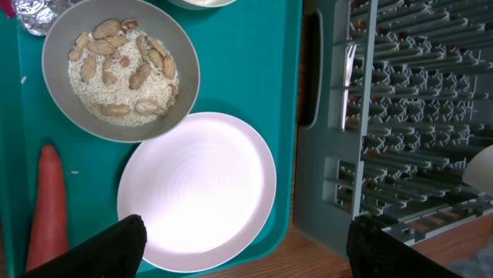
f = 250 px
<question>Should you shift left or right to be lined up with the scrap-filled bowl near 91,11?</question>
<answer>left</answer>
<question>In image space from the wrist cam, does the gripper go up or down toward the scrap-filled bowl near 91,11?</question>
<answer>up</answer>
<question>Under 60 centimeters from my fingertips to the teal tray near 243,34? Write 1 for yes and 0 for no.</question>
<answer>1</answer>
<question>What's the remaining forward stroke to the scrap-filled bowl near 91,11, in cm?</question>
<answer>~15.4 centimeters</answer>
